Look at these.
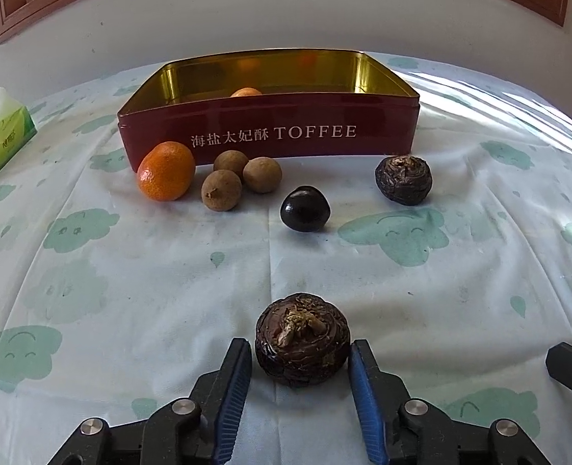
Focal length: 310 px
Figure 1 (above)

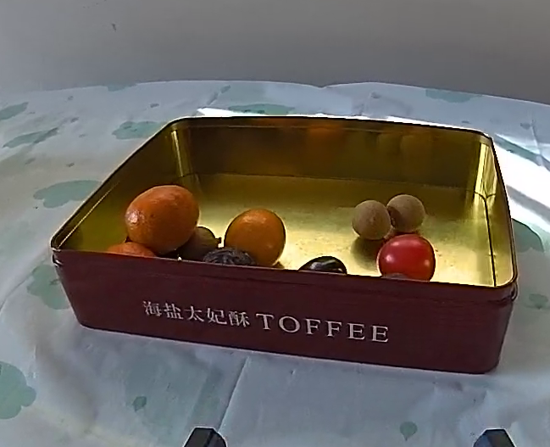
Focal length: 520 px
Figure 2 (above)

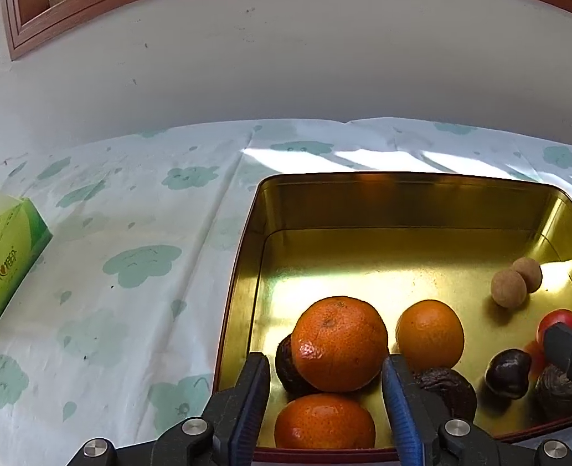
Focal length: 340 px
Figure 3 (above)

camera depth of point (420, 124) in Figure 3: 15.5 inches
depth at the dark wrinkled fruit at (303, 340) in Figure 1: 4.2 inches
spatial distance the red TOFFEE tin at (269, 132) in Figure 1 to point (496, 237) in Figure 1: 6.8 inches
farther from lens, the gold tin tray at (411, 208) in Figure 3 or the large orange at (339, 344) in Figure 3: The gold tin tray
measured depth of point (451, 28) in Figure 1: 21.8 inches
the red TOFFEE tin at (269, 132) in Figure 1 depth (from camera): 8.7 inches
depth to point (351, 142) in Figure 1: 9.1 inches
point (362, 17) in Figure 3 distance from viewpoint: 17.3 inches
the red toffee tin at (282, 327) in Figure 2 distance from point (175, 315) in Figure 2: 2.2 inches
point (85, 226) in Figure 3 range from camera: 12.0 inches
